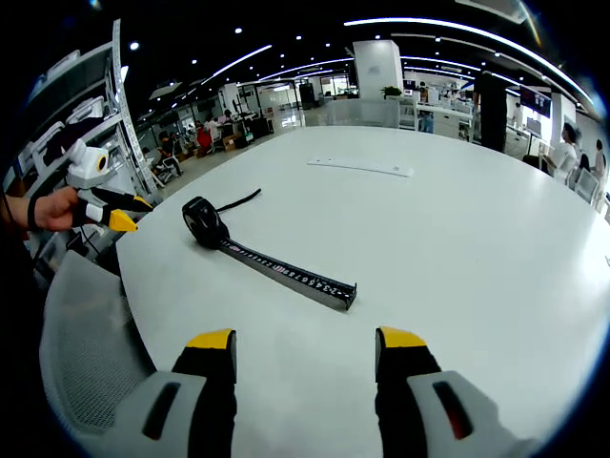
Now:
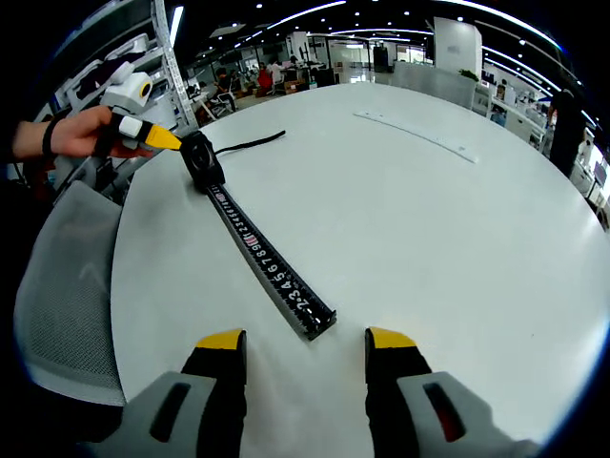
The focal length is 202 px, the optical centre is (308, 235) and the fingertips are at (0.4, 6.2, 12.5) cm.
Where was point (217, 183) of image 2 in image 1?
[225, 238]
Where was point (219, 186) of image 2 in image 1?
[228, 240]
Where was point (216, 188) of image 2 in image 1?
[226, 242]
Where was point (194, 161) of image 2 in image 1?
[205, 222]
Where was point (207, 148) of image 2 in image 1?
[212, 209]
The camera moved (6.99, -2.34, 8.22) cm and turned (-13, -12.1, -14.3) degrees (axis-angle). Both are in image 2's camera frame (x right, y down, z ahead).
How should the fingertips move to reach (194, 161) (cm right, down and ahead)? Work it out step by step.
Same point in image 1: (205, 222)
Lens distortion: too large to triangulate
Depth ≈ 23.7 cm
Right of the camera ≈ -16.0 cm
Down from the camera ≈ -10.3 cm
From the fingertips = (right, down, depth) - fingertips = (-16.0, -10.3, 23.7) - (0.4, 6.2, 12.5) = (-16.4, -16.5, 11.2) cm
Would the fingertips close on that exact spot? no
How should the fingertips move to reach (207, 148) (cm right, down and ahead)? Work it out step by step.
Same point in image 1: (212, 209)
Lens distortion: too large to triangulate
Depth ≈ 23.8 cm
Right of the camera ≈ -14.2 cm
Down from the camera ≈ -12.2 cm
From the fingertips = (right, down, depth) - fingertips = (-14.2, -12.2, 23.8) - (0.4, 6.2, 12.5) = (-14.6, -18.4, 11.3) cm
Would the fingertips close on that exact spot? no
